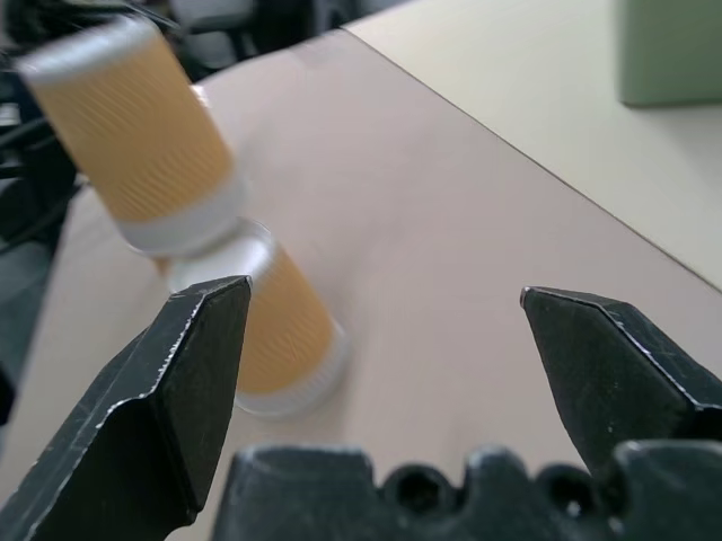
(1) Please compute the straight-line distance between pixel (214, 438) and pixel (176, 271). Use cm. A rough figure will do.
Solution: 15
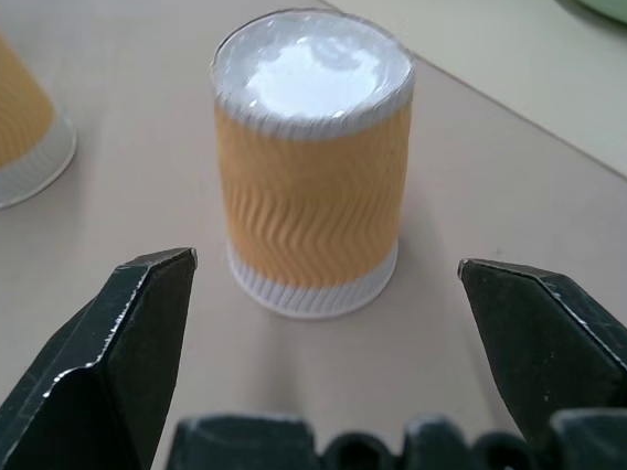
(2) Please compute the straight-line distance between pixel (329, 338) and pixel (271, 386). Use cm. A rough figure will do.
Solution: 3
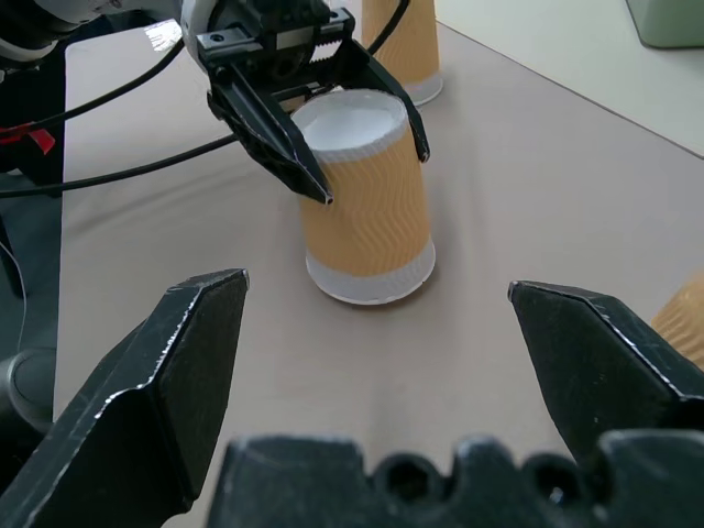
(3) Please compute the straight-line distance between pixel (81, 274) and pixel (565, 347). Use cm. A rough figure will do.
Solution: 29
